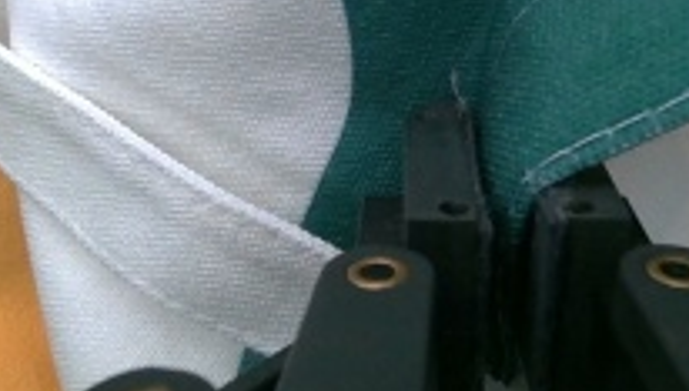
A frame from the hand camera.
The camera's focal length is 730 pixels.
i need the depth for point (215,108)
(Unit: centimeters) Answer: 11.8 centimeters
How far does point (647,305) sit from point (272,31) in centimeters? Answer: 7.0 centimeters
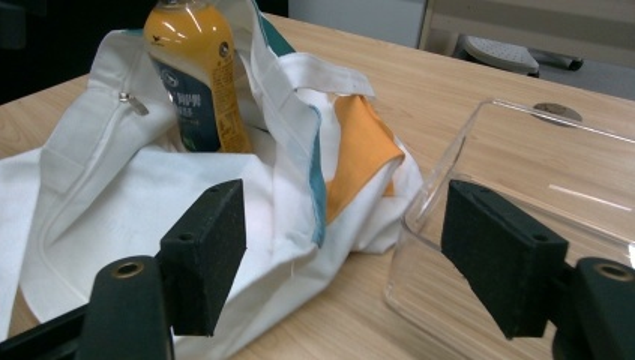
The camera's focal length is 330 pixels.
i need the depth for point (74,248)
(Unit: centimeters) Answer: 23.6 centimeters
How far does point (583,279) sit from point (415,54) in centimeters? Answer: 49.6 centimeters
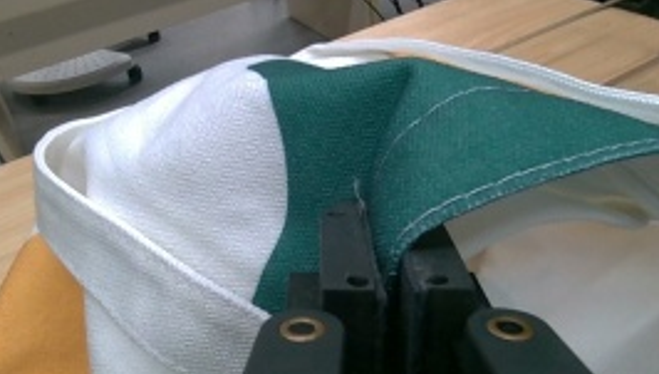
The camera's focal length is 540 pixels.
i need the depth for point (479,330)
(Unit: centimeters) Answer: 7.1 centimeters
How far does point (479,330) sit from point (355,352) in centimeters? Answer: 2.0 centimeters
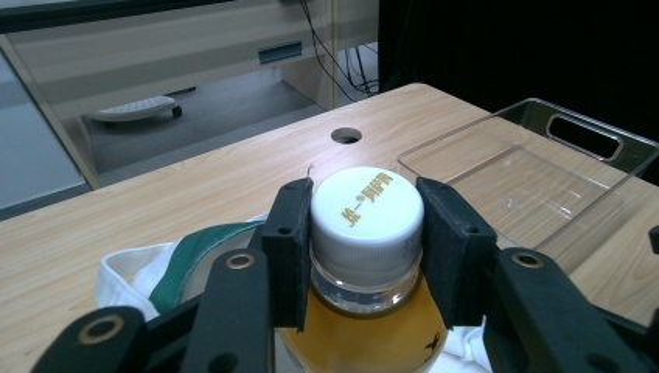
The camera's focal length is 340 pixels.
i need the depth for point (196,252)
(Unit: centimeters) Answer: 18.5 centimeters
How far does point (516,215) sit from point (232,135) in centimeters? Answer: 154.0 centimeters
